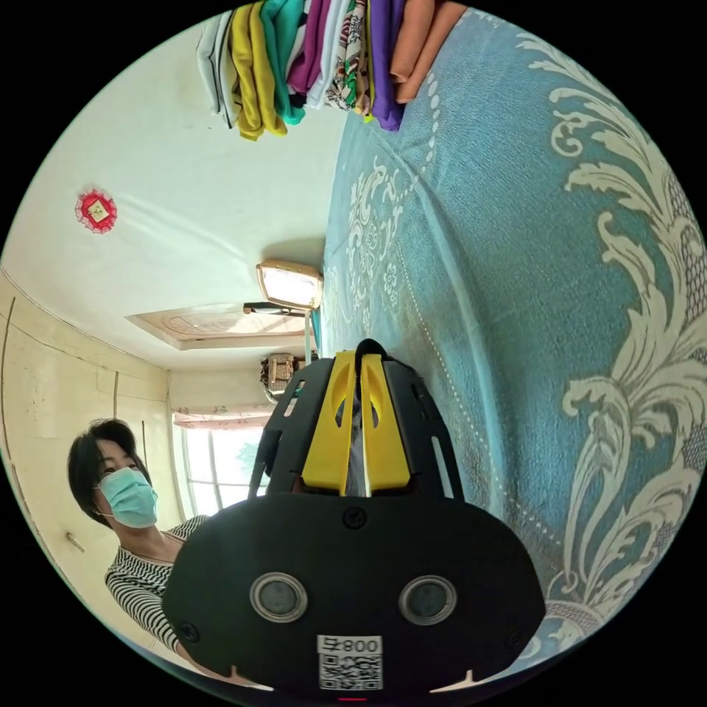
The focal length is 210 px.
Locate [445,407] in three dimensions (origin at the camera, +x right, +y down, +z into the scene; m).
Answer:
(0.077, 0.043, 0.165)

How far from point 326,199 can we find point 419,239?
0.87 m

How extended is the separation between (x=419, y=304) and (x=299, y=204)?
0.95m

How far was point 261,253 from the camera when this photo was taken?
1093 mm

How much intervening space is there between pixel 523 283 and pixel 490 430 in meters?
0.09

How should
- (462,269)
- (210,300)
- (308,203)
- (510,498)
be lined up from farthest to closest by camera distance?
(210,300), (308,203), (462,269), (510,498)

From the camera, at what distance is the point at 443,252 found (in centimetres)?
15.4

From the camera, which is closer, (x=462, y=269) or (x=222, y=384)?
(x=462, y=269)

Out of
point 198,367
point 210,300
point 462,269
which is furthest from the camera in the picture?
point 198,367

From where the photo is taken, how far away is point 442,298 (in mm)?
164

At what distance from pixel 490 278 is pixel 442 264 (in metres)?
0.06

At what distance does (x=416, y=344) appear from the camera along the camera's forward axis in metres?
0.21

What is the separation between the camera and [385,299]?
0.30 m

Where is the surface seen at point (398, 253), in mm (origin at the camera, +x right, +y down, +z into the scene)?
(55, -136, 247)

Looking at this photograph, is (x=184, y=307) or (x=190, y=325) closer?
(x=184, y=307)

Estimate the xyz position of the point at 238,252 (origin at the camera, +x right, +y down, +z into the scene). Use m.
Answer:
(-0.716, -0.641, 1.043)

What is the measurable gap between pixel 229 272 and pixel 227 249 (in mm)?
248

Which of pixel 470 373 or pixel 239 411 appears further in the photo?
pixel 239 411

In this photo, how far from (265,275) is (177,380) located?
4060mm

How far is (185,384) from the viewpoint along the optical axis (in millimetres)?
3453

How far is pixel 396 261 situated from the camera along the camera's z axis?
254 millimetres

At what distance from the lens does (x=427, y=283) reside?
18.6 cm

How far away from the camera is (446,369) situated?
0.16 metres
